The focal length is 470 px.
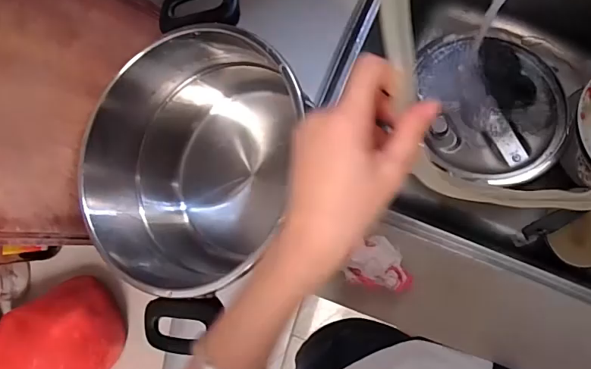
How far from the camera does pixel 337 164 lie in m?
0.255

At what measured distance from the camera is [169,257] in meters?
0.481

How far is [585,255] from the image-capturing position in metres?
0.577

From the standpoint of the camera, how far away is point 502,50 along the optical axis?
2.127 feet

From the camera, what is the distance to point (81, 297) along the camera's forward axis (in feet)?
1.843

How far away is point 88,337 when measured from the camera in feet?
1.625

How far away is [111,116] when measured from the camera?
1.439 feet

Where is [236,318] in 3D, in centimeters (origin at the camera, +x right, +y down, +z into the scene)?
(-3.8, 8.1, 28.1)

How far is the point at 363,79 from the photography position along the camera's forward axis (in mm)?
260

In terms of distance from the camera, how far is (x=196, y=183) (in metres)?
0.586
